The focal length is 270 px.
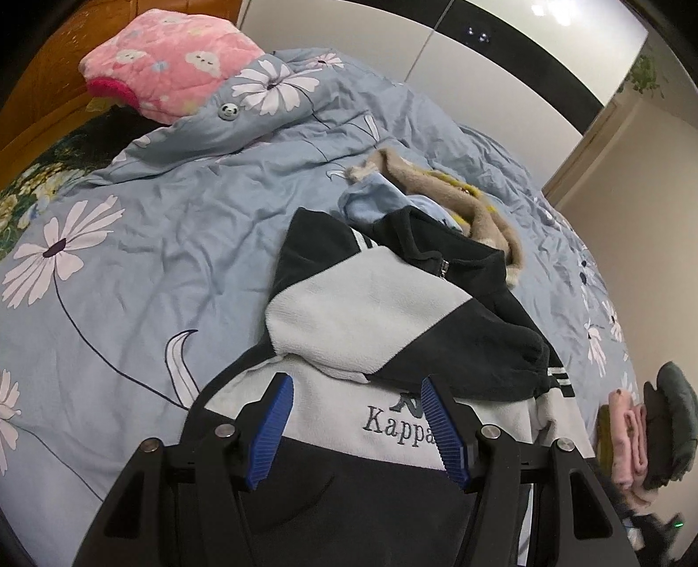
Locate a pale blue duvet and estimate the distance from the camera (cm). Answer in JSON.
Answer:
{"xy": [173, 242], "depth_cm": 27.6}

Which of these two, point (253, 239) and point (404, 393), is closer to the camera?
point (404, 393)

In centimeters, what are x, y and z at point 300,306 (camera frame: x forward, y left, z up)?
(25.4, 4.6, -2.2)

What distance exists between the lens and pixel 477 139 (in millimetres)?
774

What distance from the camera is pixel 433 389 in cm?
9.6

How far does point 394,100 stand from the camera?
611mm

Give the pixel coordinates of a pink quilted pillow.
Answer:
[173,61]

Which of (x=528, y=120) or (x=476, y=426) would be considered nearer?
(x=476, y=426)

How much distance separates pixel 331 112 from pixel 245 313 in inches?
18.71

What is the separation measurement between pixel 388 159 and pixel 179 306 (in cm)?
41.0

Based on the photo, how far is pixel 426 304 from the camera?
0.965 ft

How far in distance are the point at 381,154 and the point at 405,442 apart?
0.477m

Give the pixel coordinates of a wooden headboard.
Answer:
(50, 88)

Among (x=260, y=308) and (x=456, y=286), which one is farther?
(x=456, y=286)

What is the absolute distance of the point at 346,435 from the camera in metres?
0.213

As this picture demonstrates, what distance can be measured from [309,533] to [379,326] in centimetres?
20.9

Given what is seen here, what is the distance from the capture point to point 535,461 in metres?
0.056

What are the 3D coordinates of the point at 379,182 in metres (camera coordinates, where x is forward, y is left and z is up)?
(0.335, -0.038, 0.133)

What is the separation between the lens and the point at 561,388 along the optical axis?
0.926 feet

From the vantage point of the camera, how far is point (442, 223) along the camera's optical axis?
348mm
